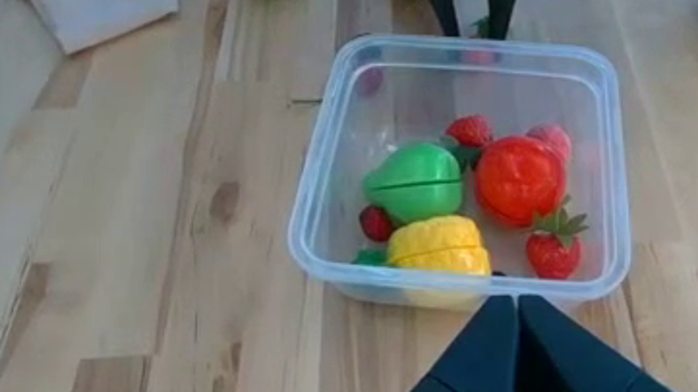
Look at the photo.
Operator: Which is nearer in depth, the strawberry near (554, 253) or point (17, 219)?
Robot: The strawberry near (554, 253).
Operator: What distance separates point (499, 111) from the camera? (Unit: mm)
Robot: Approx. 412 millimeters.
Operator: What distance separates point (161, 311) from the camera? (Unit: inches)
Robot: Approx. 14.9 inches.
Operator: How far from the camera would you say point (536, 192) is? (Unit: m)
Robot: Approx. 0.352 meters.
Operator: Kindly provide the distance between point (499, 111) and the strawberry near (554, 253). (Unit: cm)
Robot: Approx. 11.5 centimeters.
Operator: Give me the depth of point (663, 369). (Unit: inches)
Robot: Approx. 12.4 inches.
